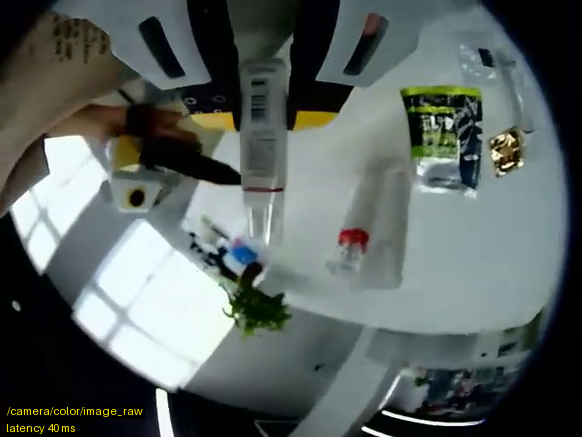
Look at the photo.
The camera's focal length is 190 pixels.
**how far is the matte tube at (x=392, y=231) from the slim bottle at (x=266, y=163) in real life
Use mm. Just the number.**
146

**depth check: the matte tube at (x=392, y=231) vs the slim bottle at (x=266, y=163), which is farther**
matte tube

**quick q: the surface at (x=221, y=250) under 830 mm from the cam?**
Nope

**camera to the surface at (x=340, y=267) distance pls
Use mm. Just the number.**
210

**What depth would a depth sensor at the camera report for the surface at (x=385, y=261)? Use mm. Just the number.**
154

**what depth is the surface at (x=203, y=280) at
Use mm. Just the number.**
2029

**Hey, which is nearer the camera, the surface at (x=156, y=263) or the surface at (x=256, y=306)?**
surface at (x=256, y=306)

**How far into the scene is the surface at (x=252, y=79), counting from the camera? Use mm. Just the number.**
91

